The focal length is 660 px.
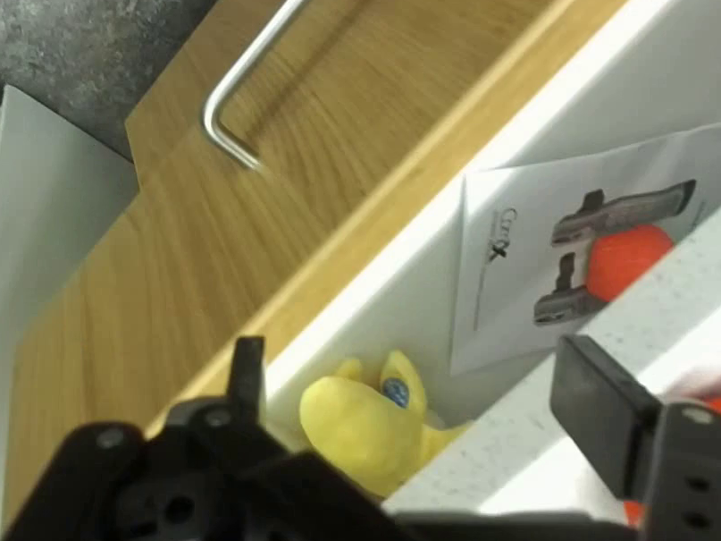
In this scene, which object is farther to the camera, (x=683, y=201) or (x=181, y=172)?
(x=683, y=201)

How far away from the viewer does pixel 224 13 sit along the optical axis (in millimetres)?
828

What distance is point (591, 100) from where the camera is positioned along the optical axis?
0.358m

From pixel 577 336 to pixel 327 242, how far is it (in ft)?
0.246

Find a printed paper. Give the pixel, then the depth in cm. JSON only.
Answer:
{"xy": [504, 291], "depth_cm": 40.9}

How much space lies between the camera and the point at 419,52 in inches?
8.47

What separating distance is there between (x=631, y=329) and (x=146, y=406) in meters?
0.172

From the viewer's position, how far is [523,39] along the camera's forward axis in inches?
7.36

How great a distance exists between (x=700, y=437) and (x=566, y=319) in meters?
0.337

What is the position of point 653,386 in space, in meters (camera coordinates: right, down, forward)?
(0.099, 0.040, 0.237)

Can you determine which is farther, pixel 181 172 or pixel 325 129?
pixel 181 172

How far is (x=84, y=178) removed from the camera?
2.872 feet

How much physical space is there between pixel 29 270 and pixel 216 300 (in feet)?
1.488

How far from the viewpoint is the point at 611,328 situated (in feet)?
0.810

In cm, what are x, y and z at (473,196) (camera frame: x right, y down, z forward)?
(5.9, -3.9, 35.7)

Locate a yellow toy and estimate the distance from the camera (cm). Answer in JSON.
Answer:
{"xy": [365, 428], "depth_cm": 38.5}

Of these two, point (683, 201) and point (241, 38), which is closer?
point (683, 201)

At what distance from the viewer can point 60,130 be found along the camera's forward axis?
3.155ft

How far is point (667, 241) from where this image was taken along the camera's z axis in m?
0.426
